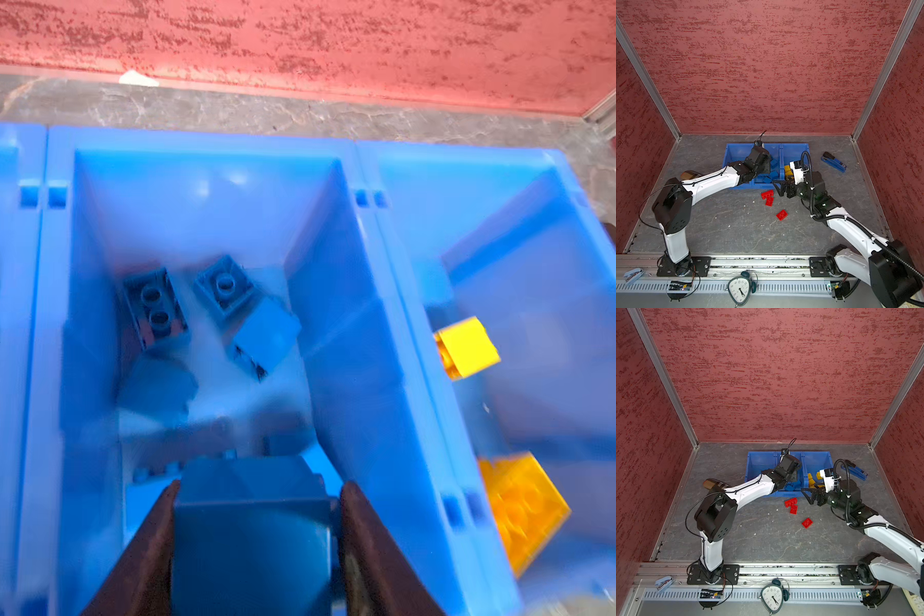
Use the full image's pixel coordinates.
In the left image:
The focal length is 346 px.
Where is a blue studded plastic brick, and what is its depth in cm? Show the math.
Location: (250, 533)
Edge pixels: (175, 536), (337, 536)
Size in the image = 337 - 175 = 162 px
Real size ~ 3.8 cm
Depth = focal length * real size / size in the image = 346 * 3.8 / 162 = 8.1 cm
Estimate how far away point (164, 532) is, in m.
0.076
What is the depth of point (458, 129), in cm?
39.5
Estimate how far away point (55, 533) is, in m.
0.104
